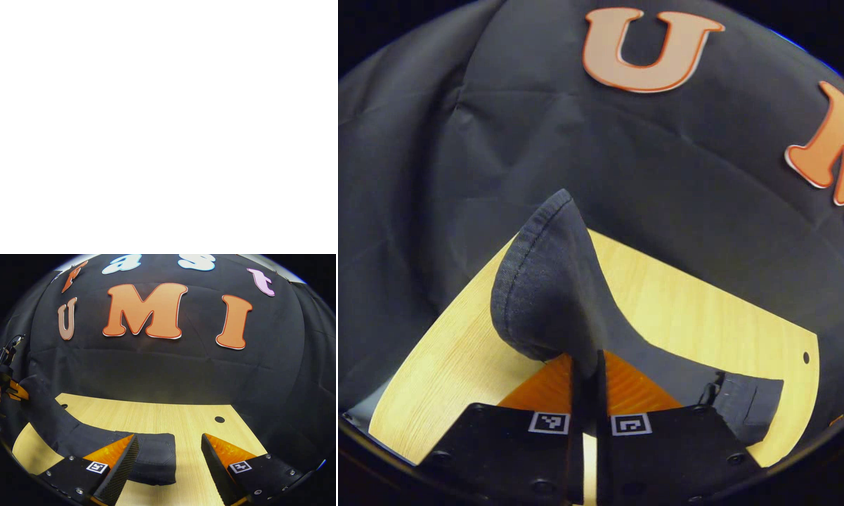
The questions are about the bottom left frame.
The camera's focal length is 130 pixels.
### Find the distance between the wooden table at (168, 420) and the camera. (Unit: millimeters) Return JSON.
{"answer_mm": 552}

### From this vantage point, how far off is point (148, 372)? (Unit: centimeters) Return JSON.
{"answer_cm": 59.1}

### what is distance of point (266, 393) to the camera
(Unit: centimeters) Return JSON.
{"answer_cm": 60.1}

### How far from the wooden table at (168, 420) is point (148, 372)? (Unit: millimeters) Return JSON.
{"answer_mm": 275}

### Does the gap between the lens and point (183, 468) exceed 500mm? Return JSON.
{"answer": false}

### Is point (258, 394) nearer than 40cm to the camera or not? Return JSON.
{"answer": false}

